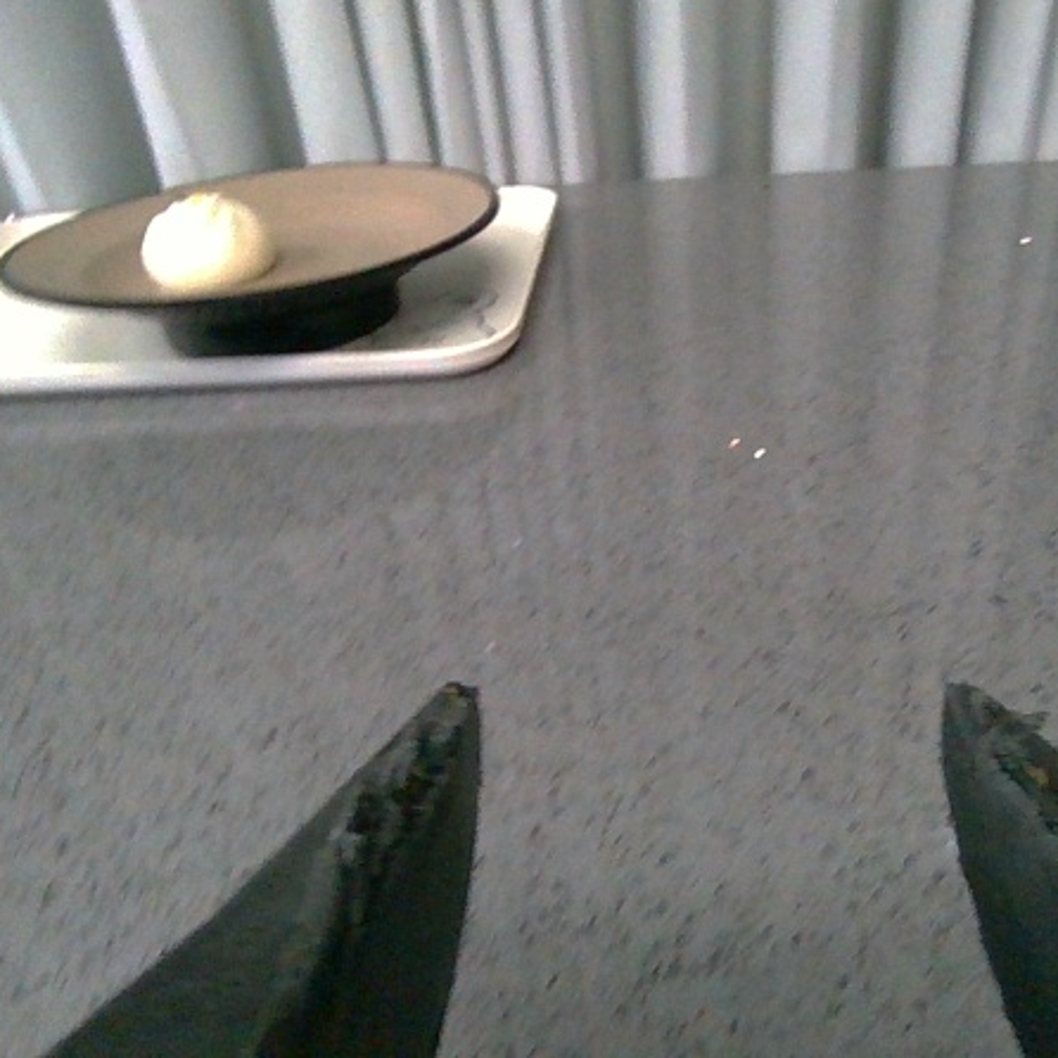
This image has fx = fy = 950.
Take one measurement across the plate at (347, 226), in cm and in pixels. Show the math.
Actual size ≈ 20.8 cm
Opposite edges: (2, 280), (491, 219)
Size in the image = √((491 − 2)² + (280 − 219)²) = 493 px
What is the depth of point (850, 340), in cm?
41.9
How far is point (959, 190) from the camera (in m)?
0.604
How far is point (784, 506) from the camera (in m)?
0.307
